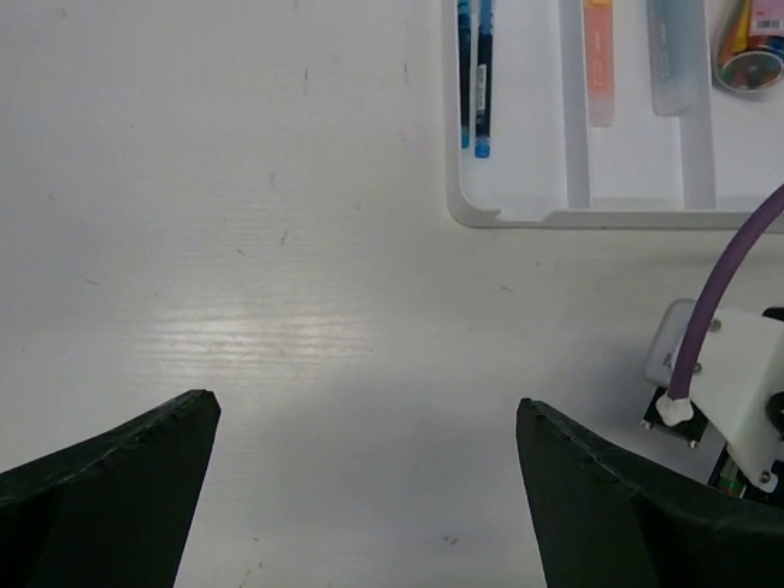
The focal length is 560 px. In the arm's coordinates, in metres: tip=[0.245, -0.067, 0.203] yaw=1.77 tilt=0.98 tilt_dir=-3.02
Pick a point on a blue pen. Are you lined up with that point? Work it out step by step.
Blue pen: pixel (485, 36)
Spot straight below the gripper: (341, 402)
Gap right in the picture ≈ 0.088 m
Gap up in the picture ≈ 0.235 m
Picture right, in the arm's axes = (cos(yaw), sin(yaw)) = (cos(1.77), sin(1.77)) = (-0.198, 0.980)
Picture up, in the arm's axes = (-sin(yaw), cos(yaw)) = (-0.980, -0.198)
Move = gap right * picture right + gap up * picture up = 0.088 * (-0.198, 0.980) + 0.235 * (-0.980, -0.198) = (-0.248, 0.040) m
Target = tip + move = (0.245, -0.067) + (-0.248, 0.040) = (-0.003, -0.027) m
Length of the move = sqrt((-0.248)^2 + 0.040^2) = 0.251 m
Lined up (within 0.02 m)? 0.251 >= 0.02, so no
